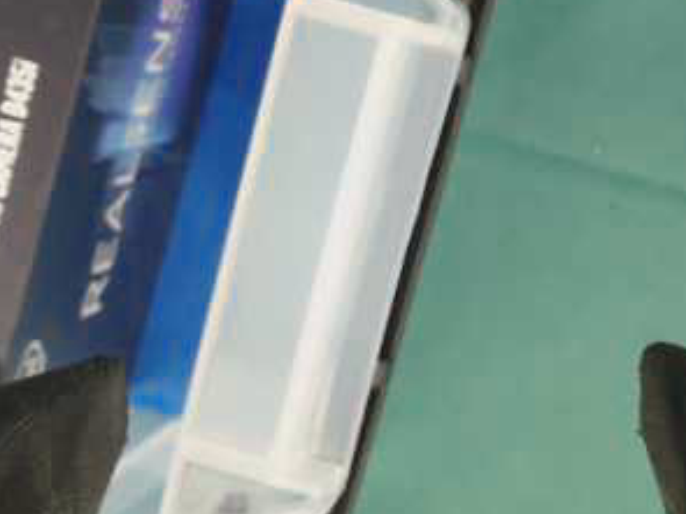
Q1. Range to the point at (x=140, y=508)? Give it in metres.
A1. The estimated depth of the point at (x=140, y=508) from the camera is 0.34 m.

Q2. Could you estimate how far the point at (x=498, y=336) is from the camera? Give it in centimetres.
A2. The depth of the point at (x=498, y=336) is 39 cm.

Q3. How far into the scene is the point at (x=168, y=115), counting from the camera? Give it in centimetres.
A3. The point at (x=168, y=115) is at a depth of 34 cm.

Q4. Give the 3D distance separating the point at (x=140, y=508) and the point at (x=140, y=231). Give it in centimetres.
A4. The straight-line distance between the point at (x=140, y=508) and the point at (x=140, y=231) is 6 cm.

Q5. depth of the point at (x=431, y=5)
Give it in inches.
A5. The distance from the camera to the point at (x=431, y=5) is 9 in.

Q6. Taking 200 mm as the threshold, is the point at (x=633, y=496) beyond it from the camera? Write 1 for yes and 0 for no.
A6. 1

